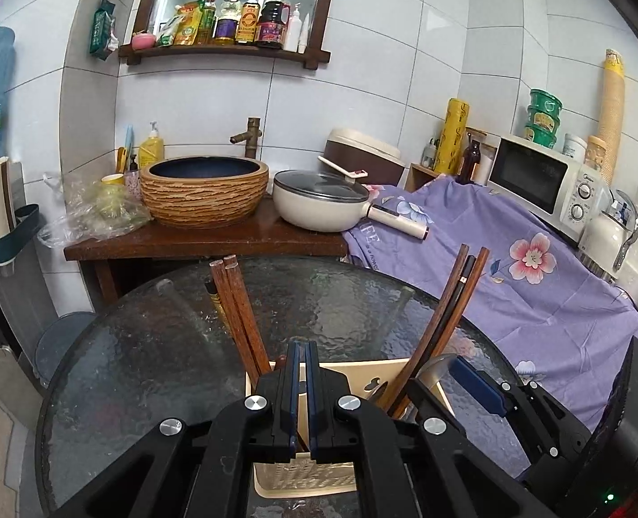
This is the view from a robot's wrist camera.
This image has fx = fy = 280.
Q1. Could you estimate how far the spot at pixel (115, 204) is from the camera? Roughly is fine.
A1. 58 cm.

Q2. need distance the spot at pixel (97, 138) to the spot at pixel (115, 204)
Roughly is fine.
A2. 33 cm.

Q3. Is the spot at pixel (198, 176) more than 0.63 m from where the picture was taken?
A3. Yes.

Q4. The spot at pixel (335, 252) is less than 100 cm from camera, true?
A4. Yes.

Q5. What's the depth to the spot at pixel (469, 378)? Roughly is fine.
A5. 16 cm.

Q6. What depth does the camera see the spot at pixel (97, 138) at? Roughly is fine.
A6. 63 cm.

